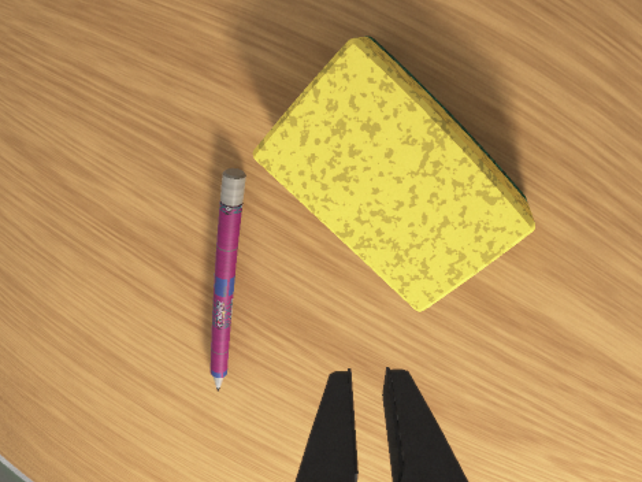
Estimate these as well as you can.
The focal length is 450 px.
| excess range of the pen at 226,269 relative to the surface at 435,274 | 51 mm |
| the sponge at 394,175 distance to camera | 149 mm |
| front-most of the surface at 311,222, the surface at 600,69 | the surface at 600,69 |
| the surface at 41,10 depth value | 185 mm |
